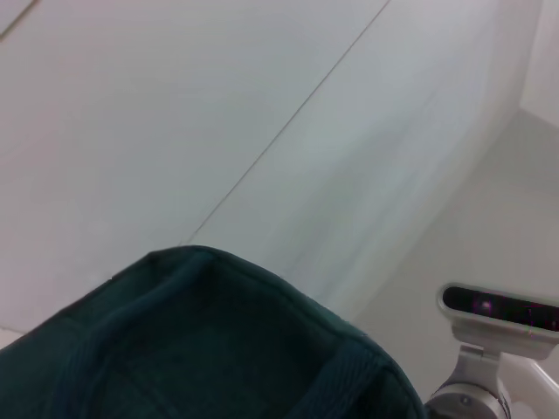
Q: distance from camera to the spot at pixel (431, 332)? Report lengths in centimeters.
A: 156.8 centimeters
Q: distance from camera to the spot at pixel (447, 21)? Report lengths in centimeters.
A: 90.6 centimeters
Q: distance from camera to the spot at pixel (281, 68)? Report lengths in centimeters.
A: 64.4 centimeters
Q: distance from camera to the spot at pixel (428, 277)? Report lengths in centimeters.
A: 161.6 centimeters
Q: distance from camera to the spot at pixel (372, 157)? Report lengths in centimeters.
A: 101.2 centimeters
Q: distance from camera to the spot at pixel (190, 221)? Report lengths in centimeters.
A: 69.5 centimeters
